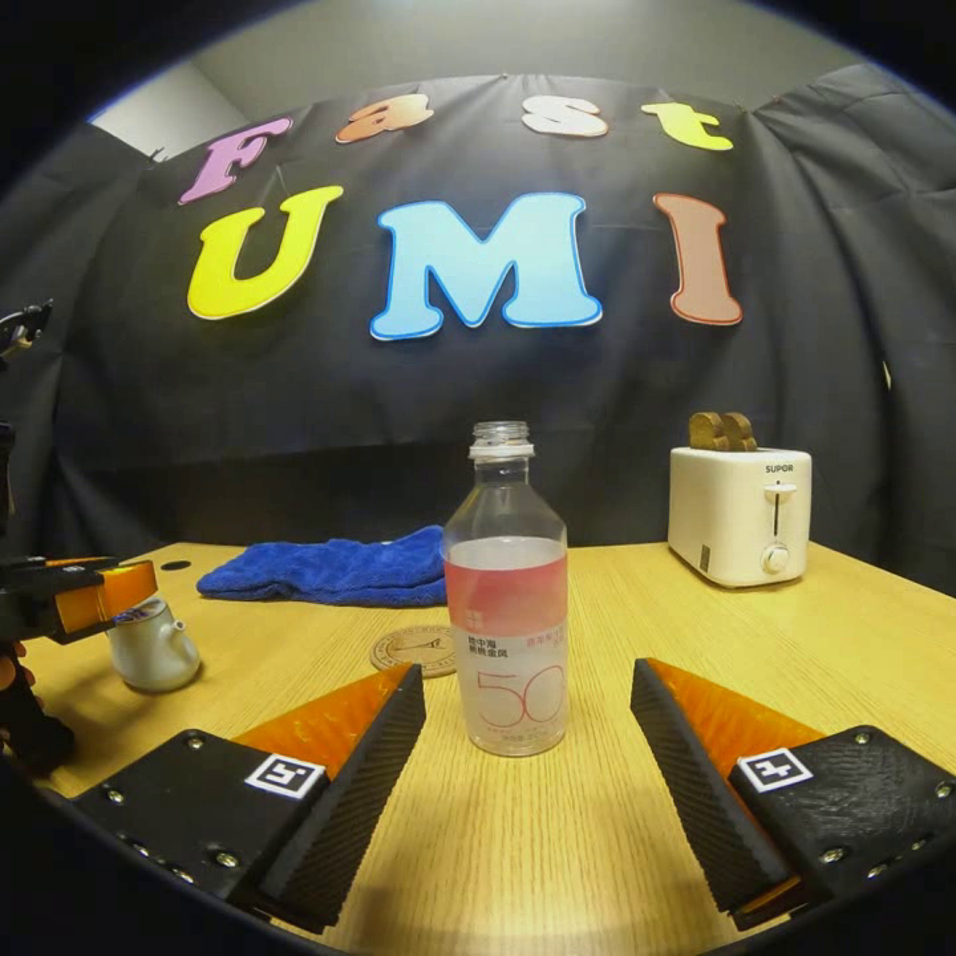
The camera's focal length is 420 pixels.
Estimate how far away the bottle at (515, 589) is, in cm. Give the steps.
Physical size ≈ 5.0 cm
Opposite edges: (447, 590), (568, 589)
Size in the image = sqrt((568 - 447)^2 + (590 - 589)^2) = 121 px
Distance from the camera = focal length * physical size / size in the image = 420 * 5.0 / 121 = 17.4 cm
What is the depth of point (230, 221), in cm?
51.9
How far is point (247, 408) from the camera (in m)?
0.589
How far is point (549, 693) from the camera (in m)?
0.176
